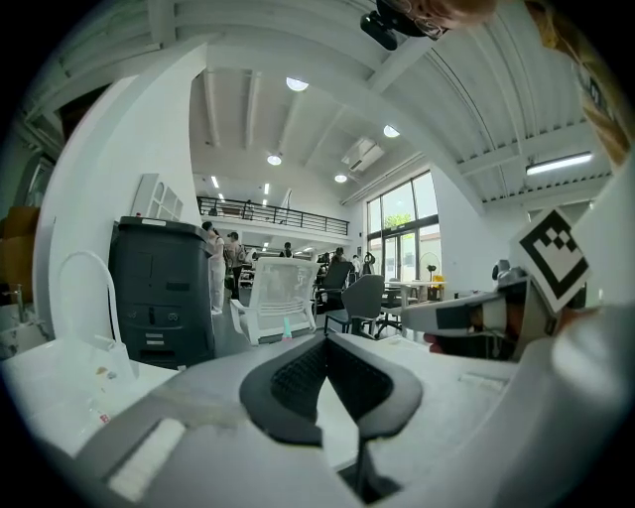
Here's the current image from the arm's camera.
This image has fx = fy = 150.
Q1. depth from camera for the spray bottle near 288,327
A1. about 43.1 cm

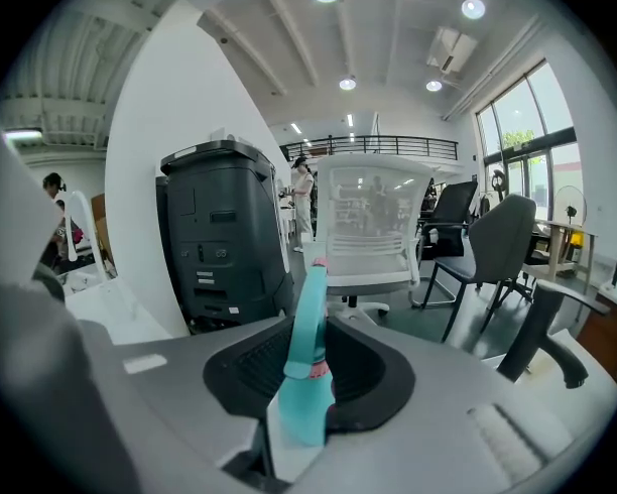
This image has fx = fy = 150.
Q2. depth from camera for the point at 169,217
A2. about 59.9 cm

